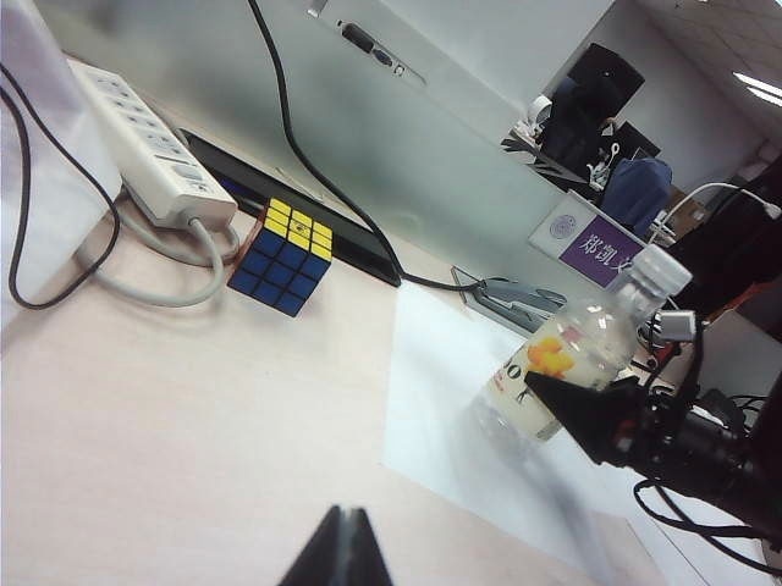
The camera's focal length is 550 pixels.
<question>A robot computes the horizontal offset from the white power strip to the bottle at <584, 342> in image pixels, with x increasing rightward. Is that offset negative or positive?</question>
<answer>positive</answer>
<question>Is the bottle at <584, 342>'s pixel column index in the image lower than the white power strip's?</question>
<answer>no</answer>
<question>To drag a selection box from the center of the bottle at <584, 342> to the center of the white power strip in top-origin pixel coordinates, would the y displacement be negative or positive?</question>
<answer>negative</answer>
